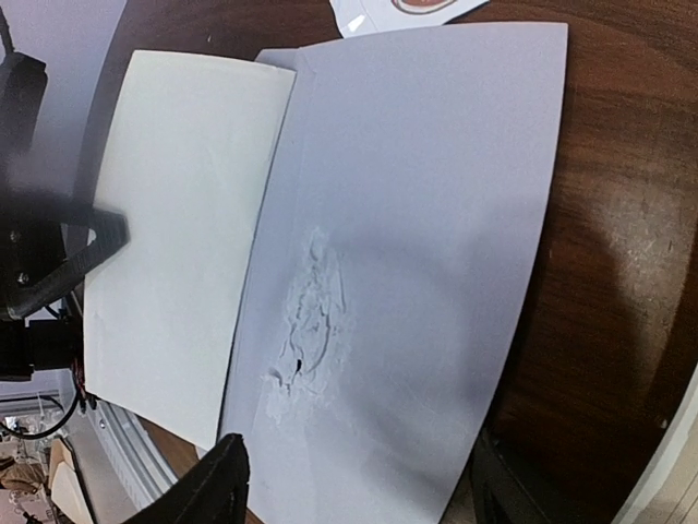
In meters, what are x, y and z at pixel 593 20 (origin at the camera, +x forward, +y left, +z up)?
(0.074, -0.068, 0.068)

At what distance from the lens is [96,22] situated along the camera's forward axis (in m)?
0.390

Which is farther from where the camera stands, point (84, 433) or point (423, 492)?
point (84, 433)

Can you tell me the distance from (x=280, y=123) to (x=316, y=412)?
115 millimetres

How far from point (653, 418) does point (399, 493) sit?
0.082 meters

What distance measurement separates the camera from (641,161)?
0.230 ft

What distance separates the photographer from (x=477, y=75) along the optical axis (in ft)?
0.314

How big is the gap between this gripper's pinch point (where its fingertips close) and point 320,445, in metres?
0.041

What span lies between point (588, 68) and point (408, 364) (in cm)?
10.0

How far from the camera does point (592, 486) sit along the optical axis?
0.236 ft

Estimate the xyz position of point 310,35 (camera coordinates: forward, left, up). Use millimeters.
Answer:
(138, 19, 96)

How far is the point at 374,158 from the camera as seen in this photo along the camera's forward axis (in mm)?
117

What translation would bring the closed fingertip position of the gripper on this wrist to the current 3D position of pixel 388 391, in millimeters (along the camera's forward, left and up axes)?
(19, -9, 13)

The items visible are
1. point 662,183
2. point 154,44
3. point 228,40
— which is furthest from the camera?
point 154,44

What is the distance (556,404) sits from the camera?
0.081 m

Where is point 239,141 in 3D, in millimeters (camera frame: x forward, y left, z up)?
(148, 49, 51)

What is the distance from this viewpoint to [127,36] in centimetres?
33.5

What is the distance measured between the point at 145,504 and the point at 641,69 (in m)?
0.425

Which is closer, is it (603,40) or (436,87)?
(603,40)

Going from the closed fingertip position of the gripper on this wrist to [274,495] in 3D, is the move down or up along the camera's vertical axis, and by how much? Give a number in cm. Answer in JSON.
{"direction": "down", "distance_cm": 5.3}

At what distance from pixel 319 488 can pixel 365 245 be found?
3.84 inches

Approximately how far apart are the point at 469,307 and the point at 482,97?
0.060 meters

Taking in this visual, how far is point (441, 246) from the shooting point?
0.102 metres

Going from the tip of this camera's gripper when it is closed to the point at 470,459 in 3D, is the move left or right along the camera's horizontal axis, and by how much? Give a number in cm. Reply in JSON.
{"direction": "right", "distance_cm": 3.2}

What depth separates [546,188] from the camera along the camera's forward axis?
0.085m

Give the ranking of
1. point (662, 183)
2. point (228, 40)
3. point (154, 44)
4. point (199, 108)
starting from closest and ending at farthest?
point (662, 183) < point (199, 108) < point (228, 40) < point (154, 44)
